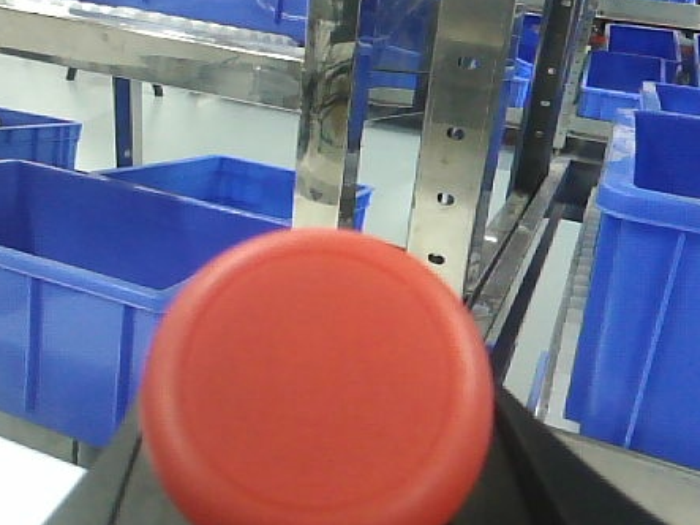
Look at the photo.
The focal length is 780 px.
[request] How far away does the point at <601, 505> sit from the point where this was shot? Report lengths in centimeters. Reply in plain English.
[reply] The point at <601, 505> lies at roughly 8.5 cm from the camera.
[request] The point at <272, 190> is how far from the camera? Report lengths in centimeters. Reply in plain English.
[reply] In camera coordinates, the point at <272, 190> has a depth of 140.2 cm.
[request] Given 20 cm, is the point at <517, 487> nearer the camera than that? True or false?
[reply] true
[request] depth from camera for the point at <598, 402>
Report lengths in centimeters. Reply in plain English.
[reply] From where the picture was taken, the point at <598, 402> is about 45.8 cm away.
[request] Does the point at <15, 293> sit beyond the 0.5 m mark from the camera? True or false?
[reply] true
